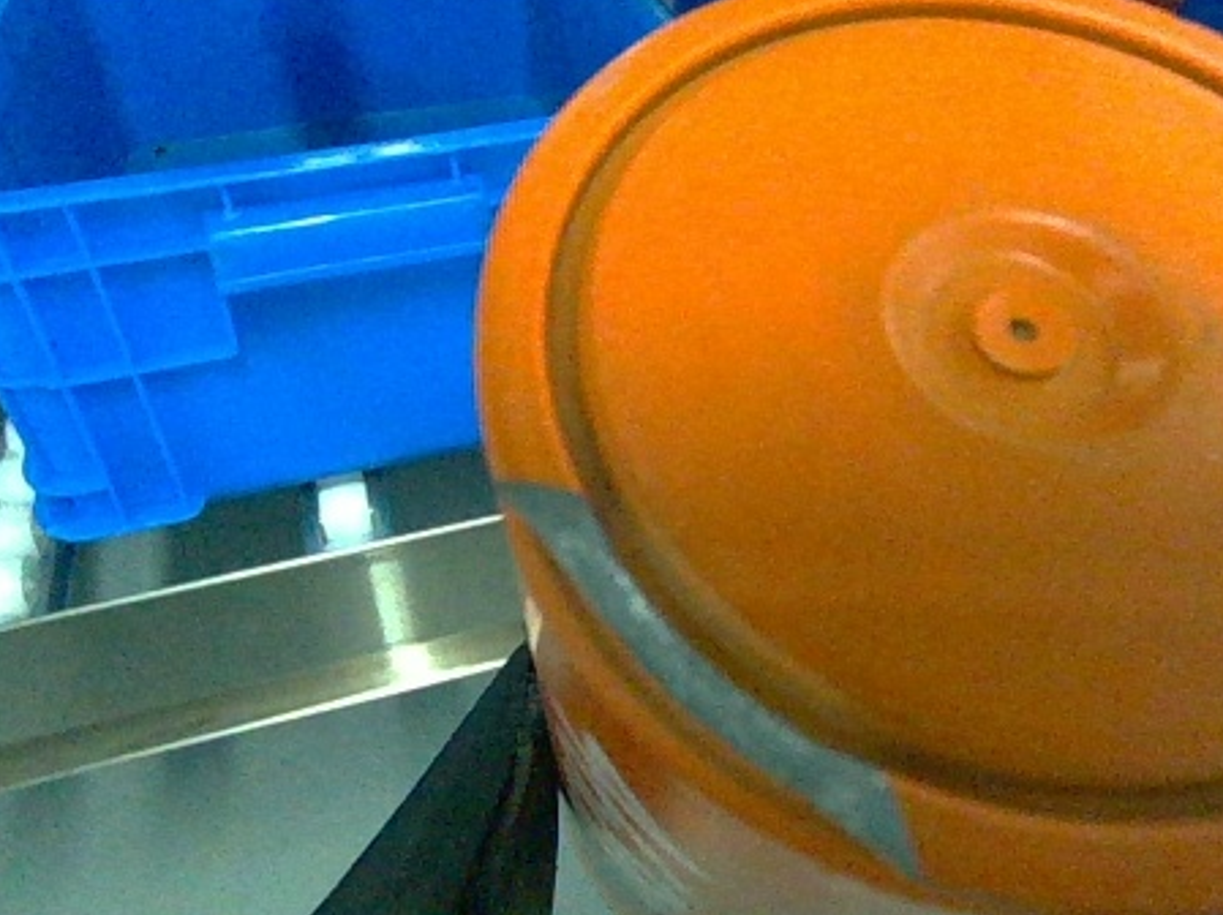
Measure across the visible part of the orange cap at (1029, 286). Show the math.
Real size ~ 4.7 cm
Edges: (884, 766), (1117, 0)
Apparent size = sqrt((1117 - 884)**2 + (766 - 0)**2) = 801 px
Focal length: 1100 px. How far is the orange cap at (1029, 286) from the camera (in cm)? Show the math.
Distance = focal length * real size / apparent size = 1100 * 4.7 / 801 = 6.5 cm
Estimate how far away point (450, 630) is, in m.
0.483
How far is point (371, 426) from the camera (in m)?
0.479
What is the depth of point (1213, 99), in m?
0.064
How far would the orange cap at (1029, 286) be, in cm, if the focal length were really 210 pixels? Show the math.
Distance = focal length * real size / apparent size = 210 * 4.7 / 801 = 1.2 cm
